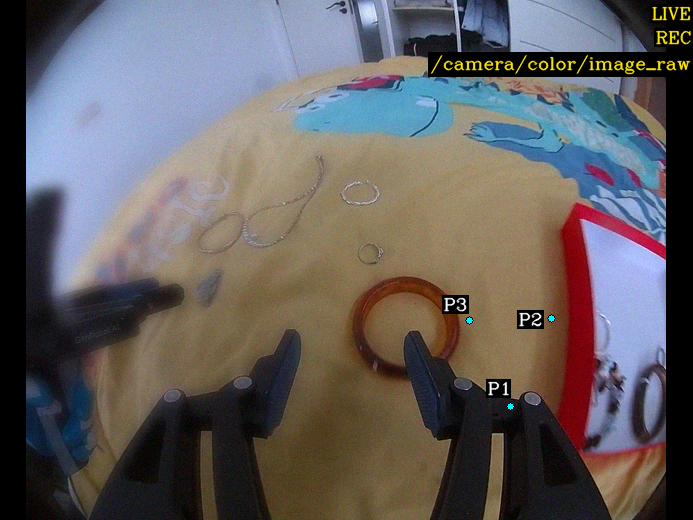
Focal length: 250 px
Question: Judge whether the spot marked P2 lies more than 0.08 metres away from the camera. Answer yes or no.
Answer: yes

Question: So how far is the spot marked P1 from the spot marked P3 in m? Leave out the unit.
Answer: 0.10

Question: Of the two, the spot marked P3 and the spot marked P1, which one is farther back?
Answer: spot marked P3

